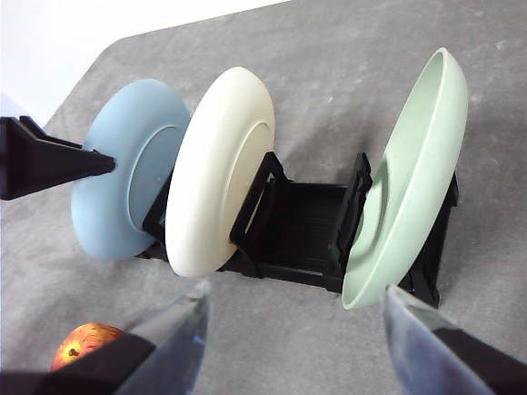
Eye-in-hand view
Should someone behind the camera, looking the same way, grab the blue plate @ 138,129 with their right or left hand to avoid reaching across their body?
left
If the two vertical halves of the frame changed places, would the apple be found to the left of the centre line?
no
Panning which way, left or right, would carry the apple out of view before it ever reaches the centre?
right
